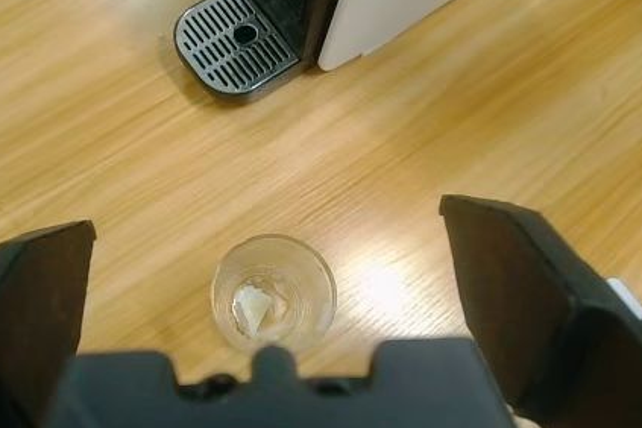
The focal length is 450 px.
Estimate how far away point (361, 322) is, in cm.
34.2
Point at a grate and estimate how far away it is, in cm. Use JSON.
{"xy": [229, 43], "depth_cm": 35.1}
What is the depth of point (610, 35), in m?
0.424
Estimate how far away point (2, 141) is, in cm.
34.0
